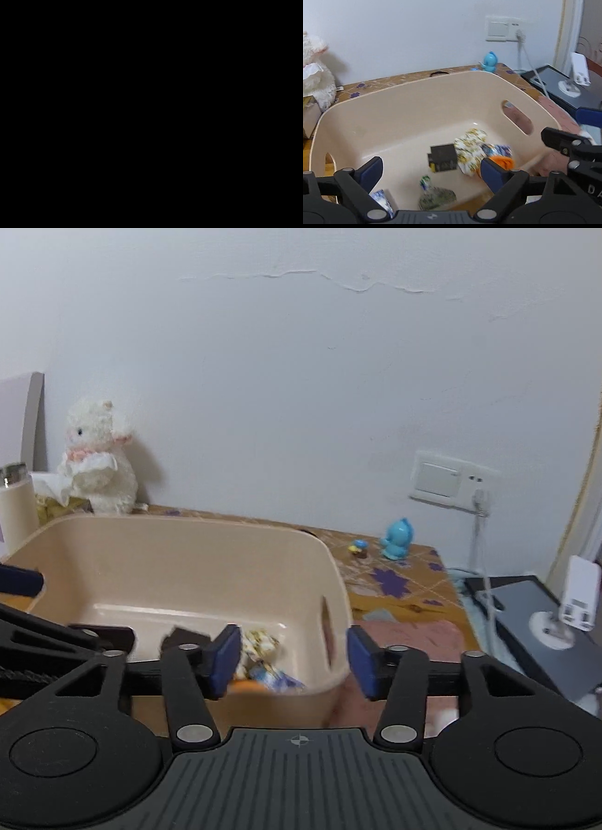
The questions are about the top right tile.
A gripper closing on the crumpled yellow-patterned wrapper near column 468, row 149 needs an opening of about 4.5 cm.
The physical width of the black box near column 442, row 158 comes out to 4.5 cm.
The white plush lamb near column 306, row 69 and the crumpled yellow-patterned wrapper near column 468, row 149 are 41.1 cm apart.
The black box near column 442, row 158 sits 27.8 cm from the camera.
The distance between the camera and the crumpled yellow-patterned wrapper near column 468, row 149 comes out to 28.9 cm.
